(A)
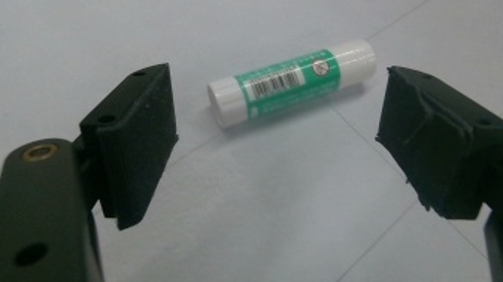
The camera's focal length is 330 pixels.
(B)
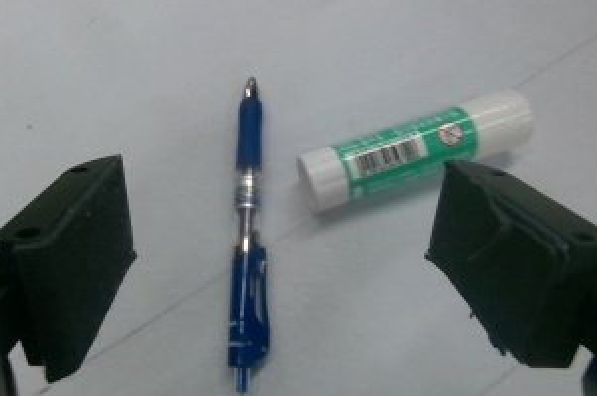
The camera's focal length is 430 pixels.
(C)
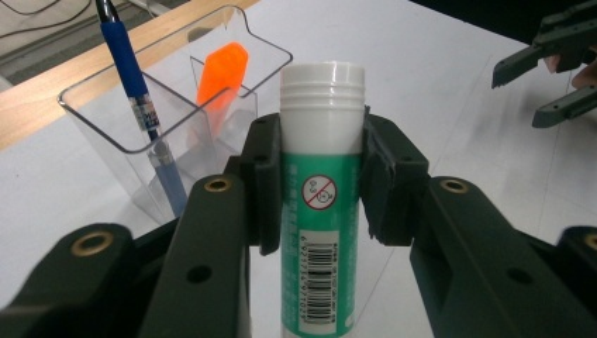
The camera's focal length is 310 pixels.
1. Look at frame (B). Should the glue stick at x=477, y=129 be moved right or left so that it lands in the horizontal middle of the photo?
left
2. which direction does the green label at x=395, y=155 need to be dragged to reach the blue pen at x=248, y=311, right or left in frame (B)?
left
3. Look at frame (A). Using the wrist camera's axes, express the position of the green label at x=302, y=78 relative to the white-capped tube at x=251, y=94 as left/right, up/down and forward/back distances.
2.7 centimeters to the right / 0.9 centimeters up / 0.7 centimeters forward
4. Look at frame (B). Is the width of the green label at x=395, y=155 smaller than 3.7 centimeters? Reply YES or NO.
YES
